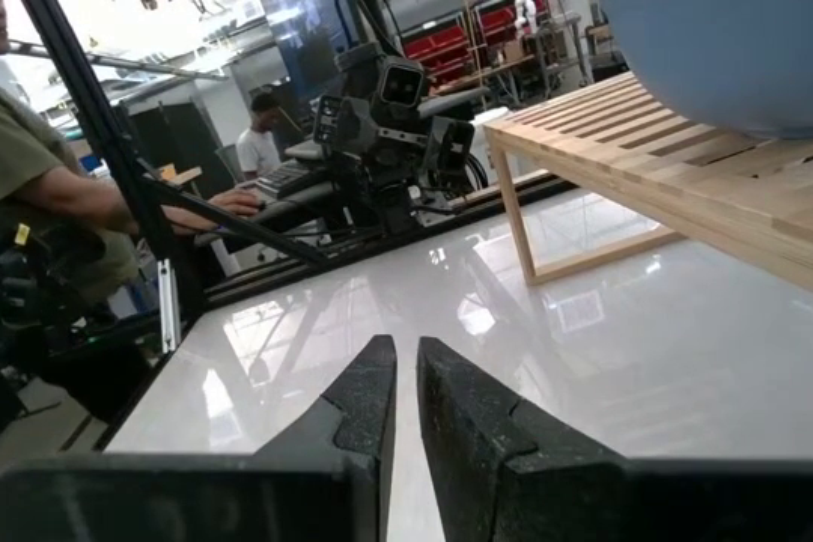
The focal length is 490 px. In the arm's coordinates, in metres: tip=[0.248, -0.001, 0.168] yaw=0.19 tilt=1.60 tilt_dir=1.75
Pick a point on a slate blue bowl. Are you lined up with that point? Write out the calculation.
Slate blue bowl: at (732, 62)
Going straight down, the gripper lands: below the picture
Error right in the picture ≈ 0.129 m
Error up in the picture ≈ 0.079 m
Picture right, in the arm's axes = (cos(yaw), sin(yaw)) = (cos(0.19), sin(0.19)) = (0.982, 0.189)
Picture up, in the arm's axes = (-sin(yaw), cos(yaw)) = (-0.189, 0.982)
Move = error right × picture right + error up × picture up = 0.129 × (0.982, 0.189) + 0.079 × (-0.189, 0.982) = (0.112, 0.102) m
New position = tip + move = (0.248, -0.001) + (0.112, 0.102) = (0.360, 0.101) m
Distance to move = √(0.112² + 0.102²) = 0.151 m
Lined up (within 0.02 m)? 0.151 ≥ 0.02, so no
